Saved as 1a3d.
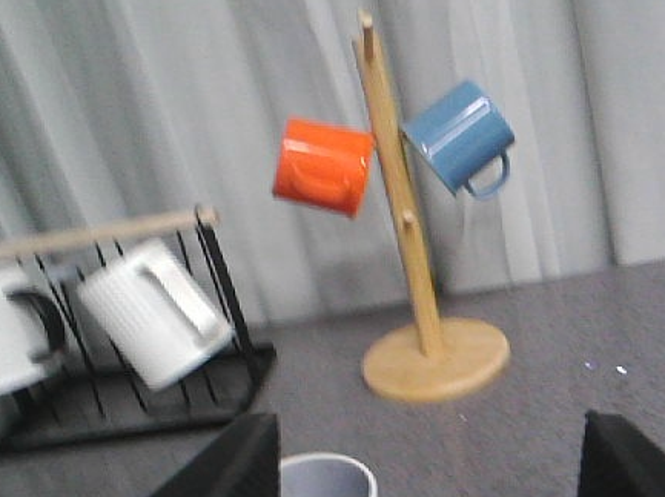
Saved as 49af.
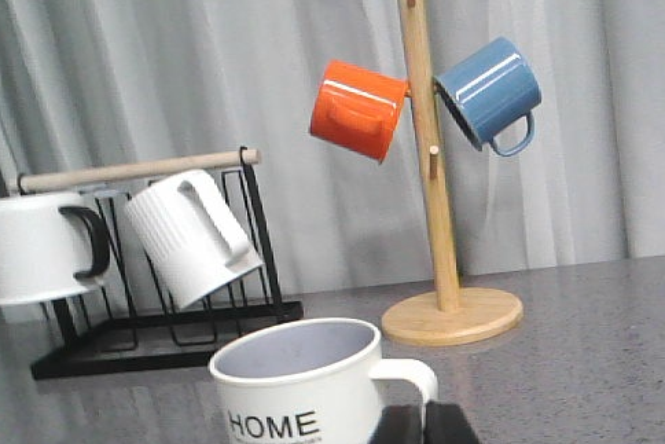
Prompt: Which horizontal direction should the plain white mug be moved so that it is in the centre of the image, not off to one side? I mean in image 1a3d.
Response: Right.

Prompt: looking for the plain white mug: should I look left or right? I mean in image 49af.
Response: Left.

